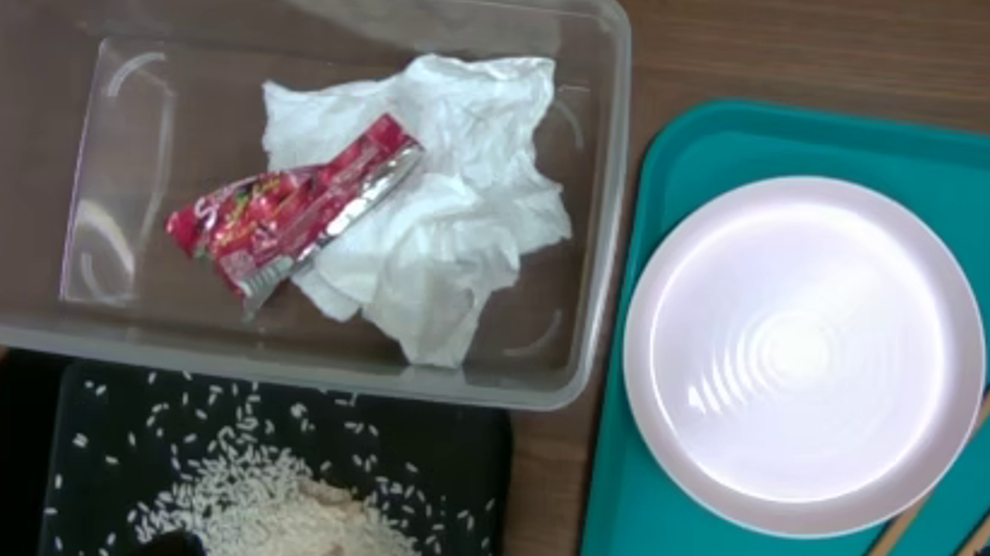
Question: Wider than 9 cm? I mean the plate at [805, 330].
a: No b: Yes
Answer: b

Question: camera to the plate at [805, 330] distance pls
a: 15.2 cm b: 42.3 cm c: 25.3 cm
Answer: b

